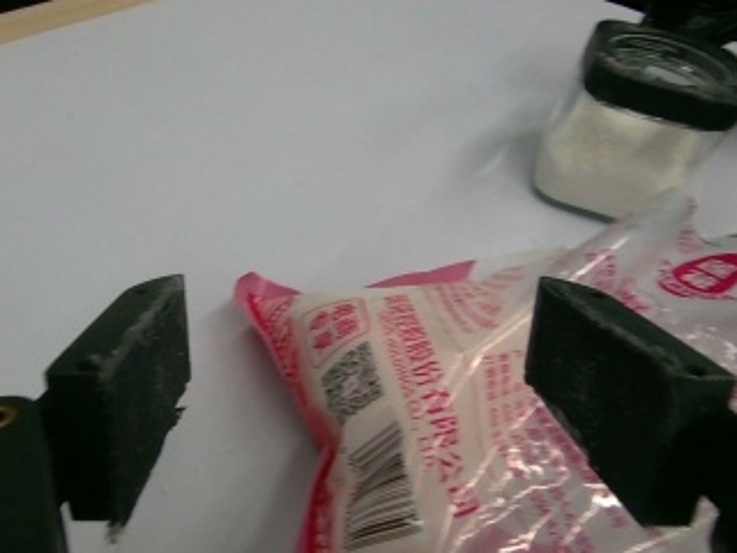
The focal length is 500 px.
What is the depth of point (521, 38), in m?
0.45
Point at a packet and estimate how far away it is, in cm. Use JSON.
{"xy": [457, 475], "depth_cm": 12.2}
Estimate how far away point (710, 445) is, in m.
0.07
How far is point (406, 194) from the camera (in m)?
0.29
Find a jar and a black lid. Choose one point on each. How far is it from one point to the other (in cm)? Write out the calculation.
Jar: at (652, 107), depth ≈ 23.5 cm
Black lid: at (659, 74), depth ≈ 23.7 cm
Gap across the image ≈ 1.7 cm
Depth gap = 23.7 − 23.5 = 0.2 cm
Distance = √(gap across the image² + depth gap²) = √(1.7² + 0.2²) = 1.7 cm
